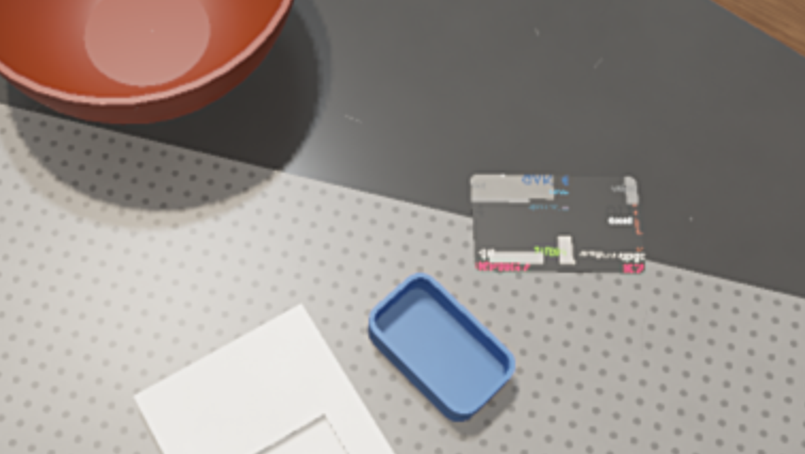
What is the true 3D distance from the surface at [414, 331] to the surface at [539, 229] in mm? 87
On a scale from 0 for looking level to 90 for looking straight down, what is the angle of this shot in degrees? 65
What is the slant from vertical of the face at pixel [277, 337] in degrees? 90
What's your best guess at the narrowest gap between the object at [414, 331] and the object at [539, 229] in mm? 26
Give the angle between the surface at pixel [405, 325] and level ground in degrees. 0
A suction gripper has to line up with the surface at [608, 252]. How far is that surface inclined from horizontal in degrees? 0
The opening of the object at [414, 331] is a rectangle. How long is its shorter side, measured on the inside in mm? 36
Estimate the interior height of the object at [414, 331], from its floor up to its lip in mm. 16
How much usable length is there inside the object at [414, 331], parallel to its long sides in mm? 63
